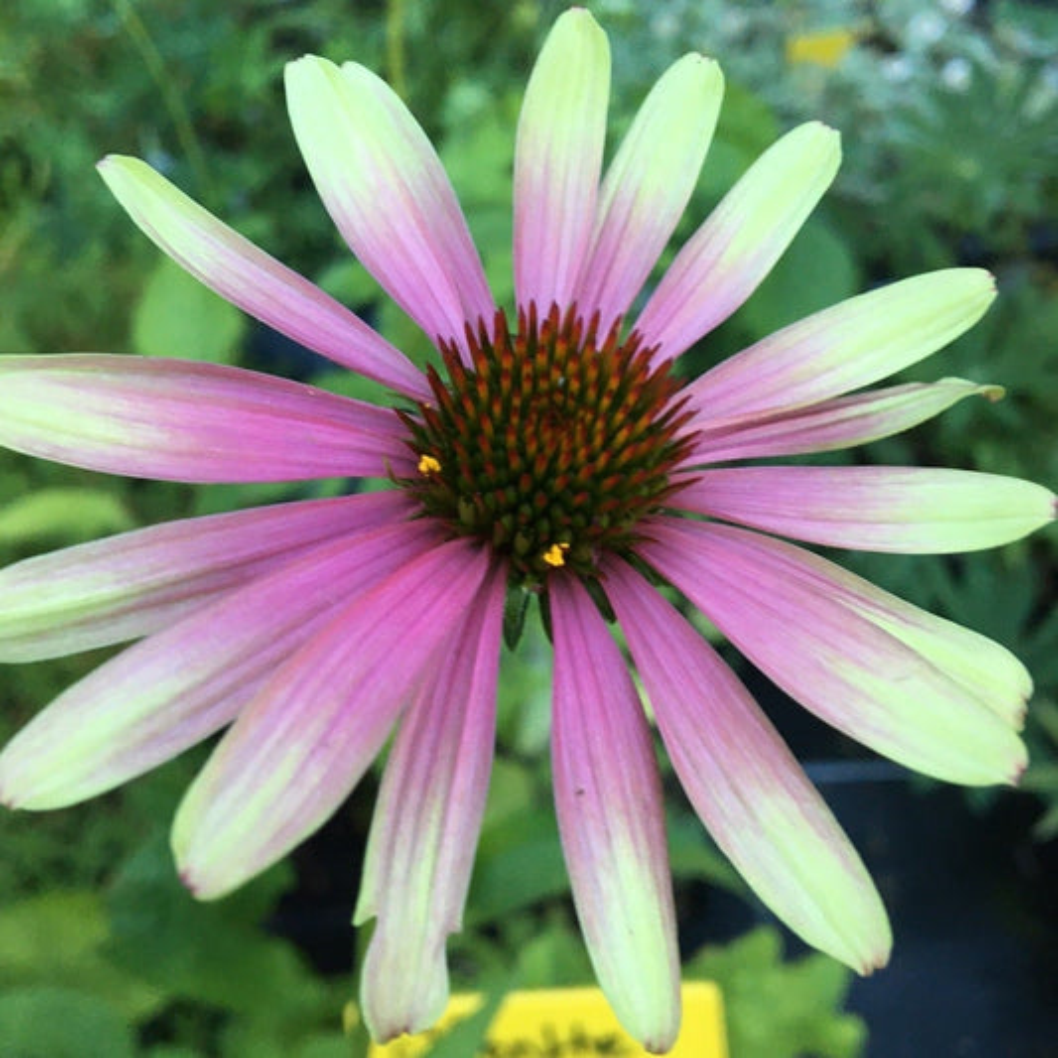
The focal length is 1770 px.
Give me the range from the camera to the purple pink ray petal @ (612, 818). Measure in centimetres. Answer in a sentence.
The depth is 15.7 centimetres.
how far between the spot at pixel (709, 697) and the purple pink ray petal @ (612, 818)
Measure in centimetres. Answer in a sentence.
It's about 1.6 centimetres.
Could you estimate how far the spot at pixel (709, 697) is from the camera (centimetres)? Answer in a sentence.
That's 16.6 centimetres.
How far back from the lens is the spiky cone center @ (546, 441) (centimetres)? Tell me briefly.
18.5 centimetres from the camera.
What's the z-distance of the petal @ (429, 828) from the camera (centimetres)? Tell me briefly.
15.4 centimetres.
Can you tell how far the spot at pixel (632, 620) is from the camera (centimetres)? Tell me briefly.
Looks like 17.4 centimetres.
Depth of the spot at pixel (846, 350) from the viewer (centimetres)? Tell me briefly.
17.6 centimetres.
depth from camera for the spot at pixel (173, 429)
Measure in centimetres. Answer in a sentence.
It's roughly 16.3 centimetres from the lens.
